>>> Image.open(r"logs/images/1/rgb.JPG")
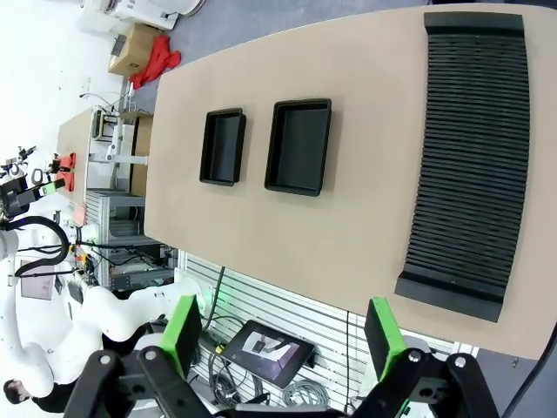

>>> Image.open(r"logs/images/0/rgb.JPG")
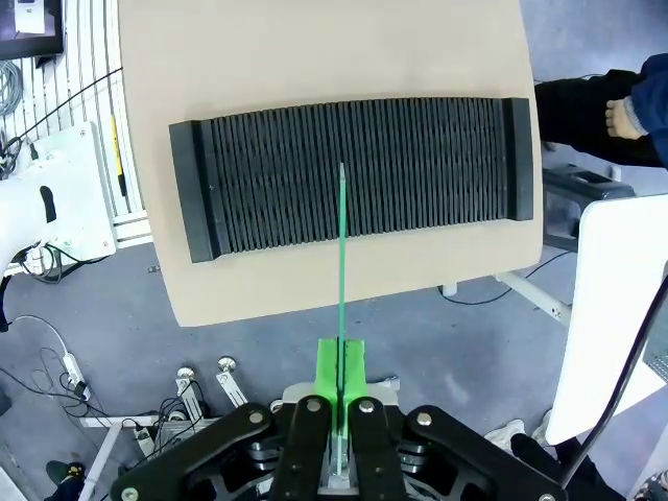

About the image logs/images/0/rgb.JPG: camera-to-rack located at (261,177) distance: 460 mm.
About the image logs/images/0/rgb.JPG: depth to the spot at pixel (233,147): 446 mm.
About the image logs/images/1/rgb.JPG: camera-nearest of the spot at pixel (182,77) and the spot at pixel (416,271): The spot at pixel (416,271).
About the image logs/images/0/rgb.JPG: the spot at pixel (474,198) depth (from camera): 500 mm.
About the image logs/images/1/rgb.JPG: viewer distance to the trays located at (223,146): 788 mm.
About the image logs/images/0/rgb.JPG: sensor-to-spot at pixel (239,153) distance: 448 mm.
